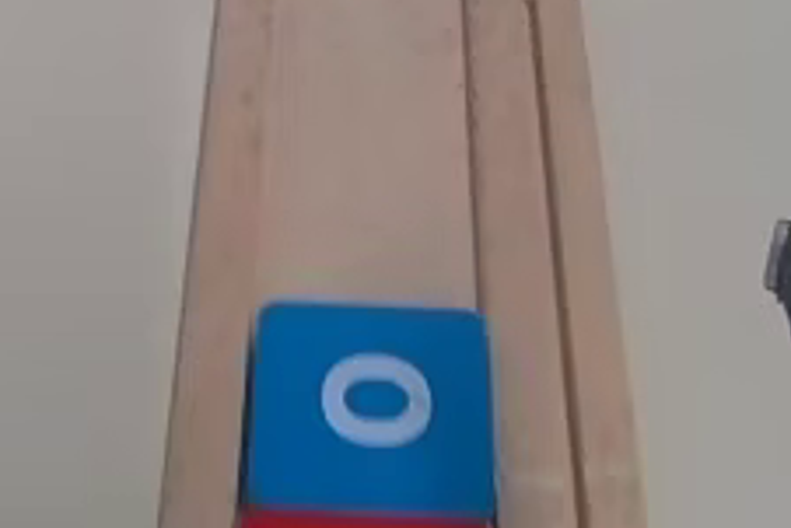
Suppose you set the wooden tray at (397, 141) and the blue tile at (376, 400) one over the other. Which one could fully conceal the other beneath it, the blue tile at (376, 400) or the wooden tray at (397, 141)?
the wooden tray
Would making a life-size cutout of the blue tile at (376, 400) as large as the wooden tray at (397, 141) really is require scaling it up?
yes
